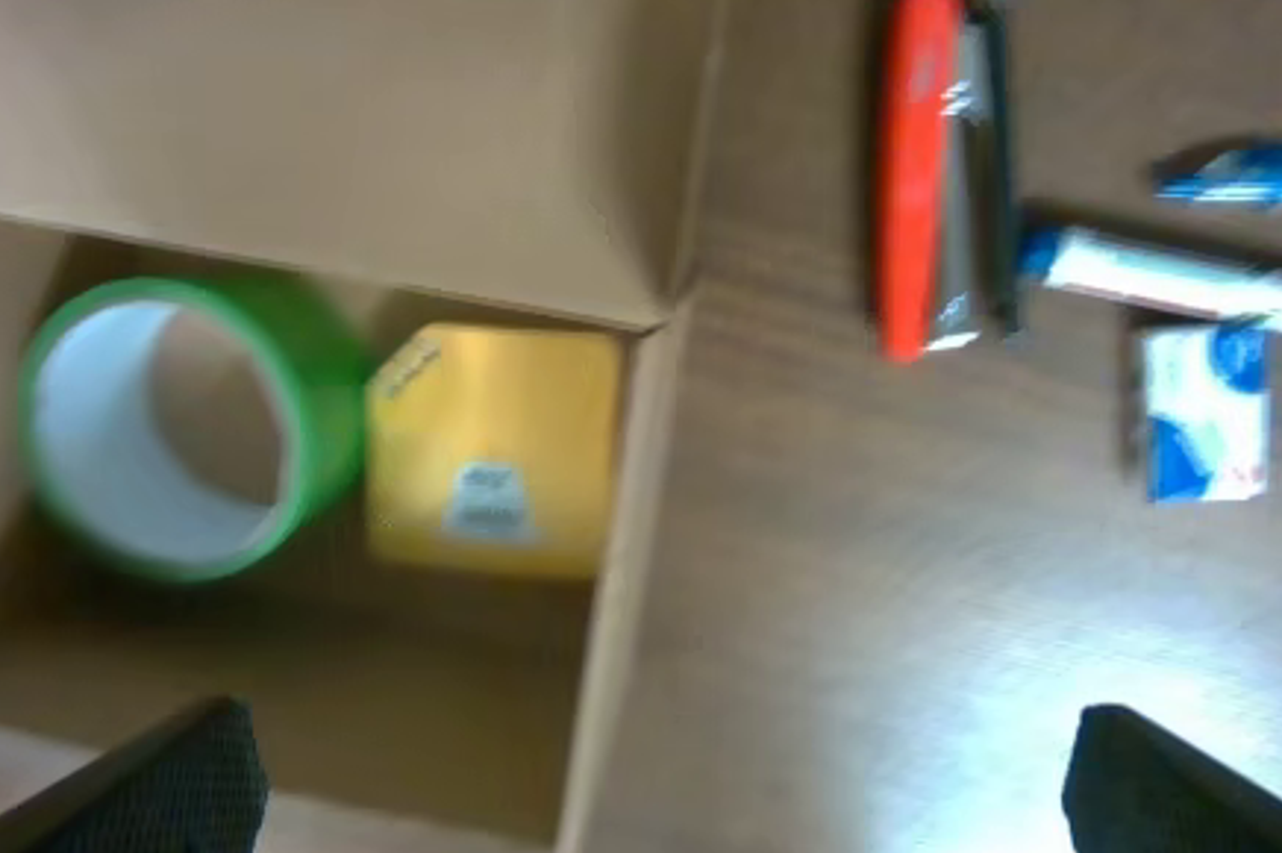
To move the hollow green tape roll away from the middle of the image, do I slide it left or right?

left

Would nudging the camera leftward bring the hollow green tape roll closer to the middle of the view?

yes

